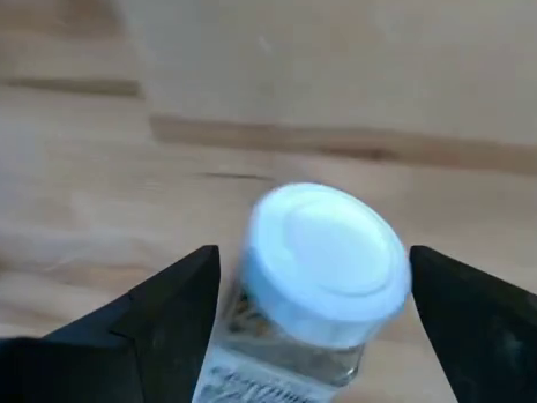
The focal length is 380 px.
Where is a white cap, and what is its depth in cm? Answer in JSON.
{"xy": [327, 269], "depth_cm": 9.6}
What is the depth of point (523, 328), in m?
0.063
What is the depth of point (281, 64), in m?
0.092
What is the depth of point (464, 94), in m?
0.088
